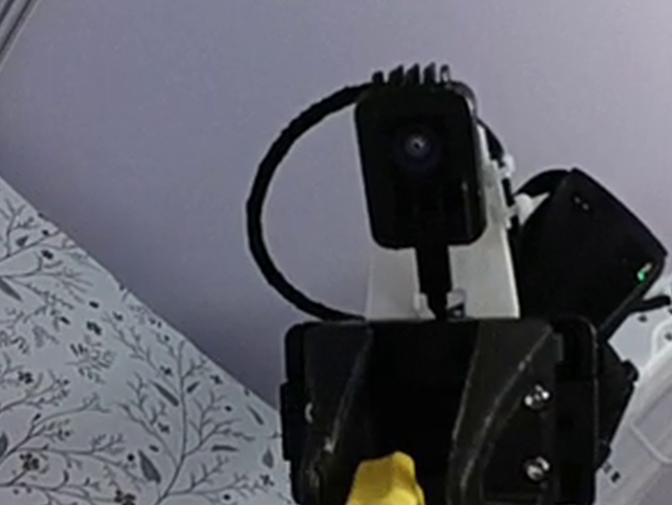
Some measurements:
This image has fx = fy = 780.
<question>What's the depth of point x=26, y=148 in this frame? Answer in mm. Roughly is fine.</question>
<answer>~873 mm</answer>
<question>camera to point x=503, y=115 distance pls
Answer in mm. Roughly is fine.</question>
<answer>~746 mm</answer>
<question>what depth is point x=161, y=235 at
Answer in mm. Roughly is fine.</question>
<answer>~846 mm</answer>
<question>Need depth of point x=239, y=164 from the camera. Answer in mm. Roughly is fine.</question>
<answer>~813 mm</answer>
<question>In three-dimensional space, how far apart are point x=24, y=35 and point x=161, y=235? Answer in mm. Roughly is fine.</question>
<answer>~294 mm</answer>
<question>i need the depth for point x=163, y=53
Answer in mm. Roughly is fine.</question>
<answer>~814 mm</answer>
<question>What's the depth to point x=329, y=278? Answer in mm. Roughly is fine.</question>
<answer>~806 mm</answer>
<question>Is point x=24, y=35 at less than 500 mm from the camera? Return a boolean.</question>
<answer>false</answer>
